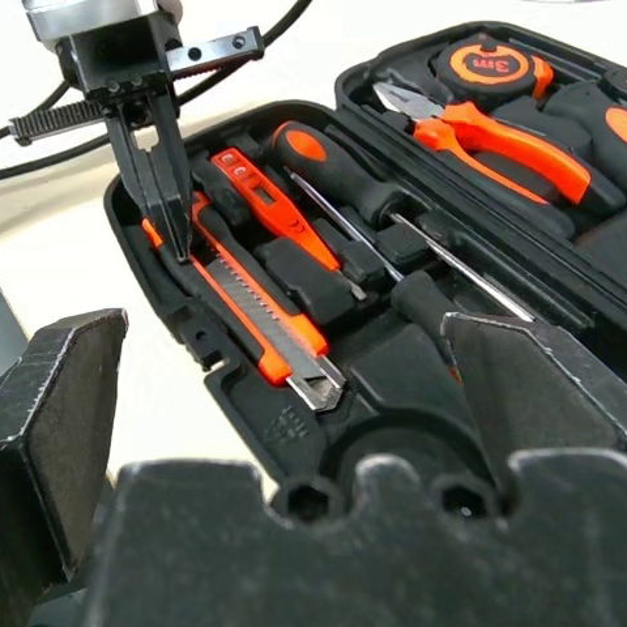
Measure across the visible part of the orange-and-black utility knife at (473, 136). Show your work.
Real span ≈ 14.4 cm
Opposite edges: (375, 87), (618, 210)
Span in the image = sqrt((618 - 375)^2 + (210 - 87)^2) = 272 px
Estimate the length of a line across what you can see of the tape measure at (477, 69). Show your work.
Real span ≈ 6.3 cm
Opposite edges: (441, 54), (541, 96)
Span in the image = sqrt((541 - 441)^2 + (96 - 54)^2) = 108 px
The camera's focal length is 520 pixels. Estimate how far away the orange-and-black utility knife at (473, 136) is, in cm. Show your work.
Depth = focal length * real span / span in the image = 520 * 14.4 / 272 = 27.5 cm
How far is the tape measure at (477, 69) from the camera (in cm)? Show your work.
Depth = focal length * real span / span in the image = 520 * 6.3 / 108 = 30.3 cm
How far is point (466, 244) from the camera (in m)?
0.23
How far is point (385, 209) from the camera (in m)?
0.25
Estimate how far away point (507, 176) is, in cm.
25.4
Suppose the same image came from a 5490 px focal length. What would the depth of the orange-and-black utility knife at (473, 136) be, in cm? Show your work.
Depth = focal length * real span / span in the image = 5490 * 14.4 / 272 = 290.6 cm
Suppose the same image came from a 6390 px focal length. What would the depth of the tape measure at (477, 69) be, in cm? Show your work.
Depth = focal length * real span / span in the image = 6390 * 6.3 / 108 = 372.8 cm
